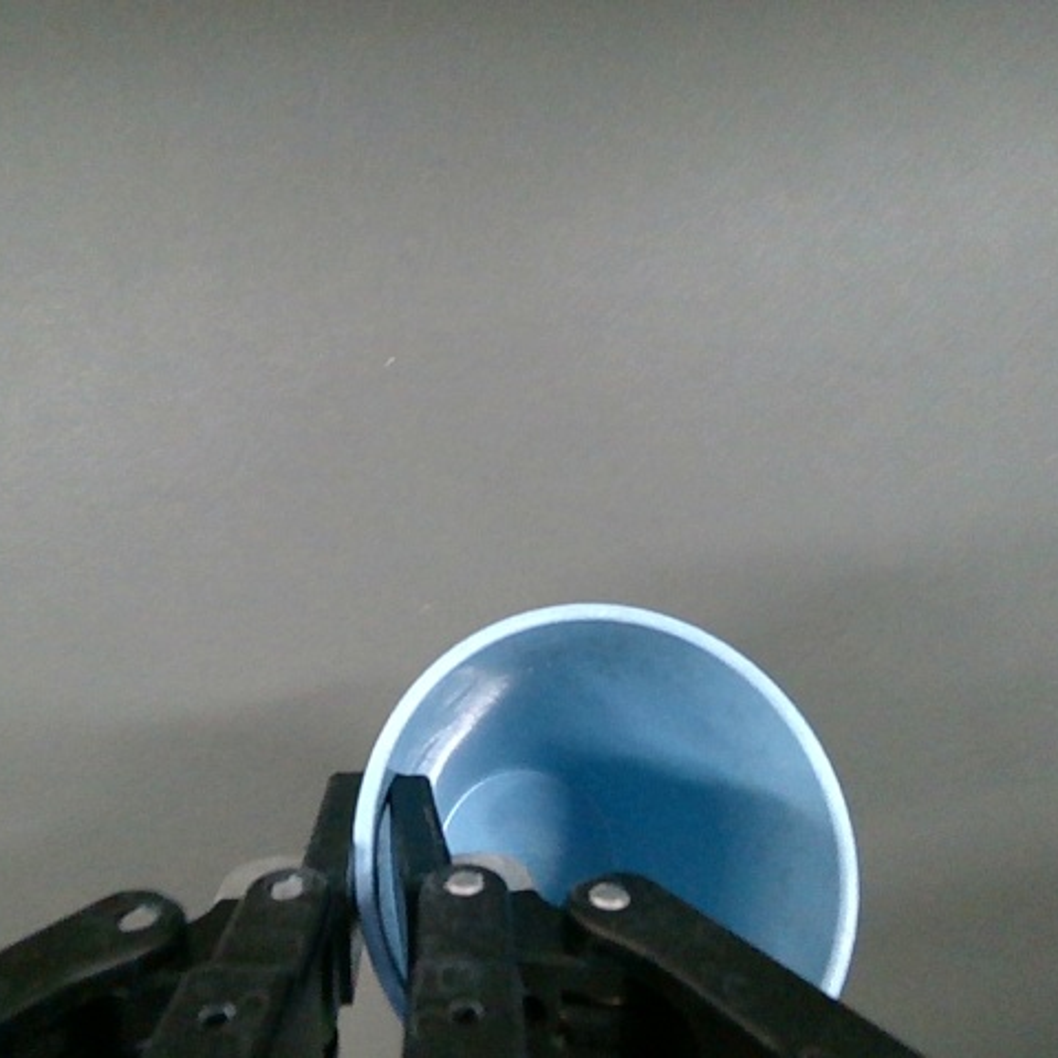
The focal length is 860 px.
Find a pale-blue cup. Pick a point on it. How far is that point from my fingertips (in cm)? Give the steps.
Where the fingertips would meet: pixel (387, 861), depth ≈ 16.4 cm
Pale-blue cup: pixel (594, 739), depth ≈ 19.4 cm
Forward = object depth − fingertip depth = 19.4 − 16.4 = 3.0 cm
Right of the fingertips ≈ 4.5 cm
Down from the fingertips ≈ -1.6 cm
Straight-line distance = √(forward² + right² + down²) = √(3.0² + 4.5² + (-1.6)²) = 5.6 cm
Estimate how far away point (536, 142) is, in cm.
29.3
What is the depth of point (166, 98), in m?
0.291
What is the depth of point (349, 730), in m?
0.308
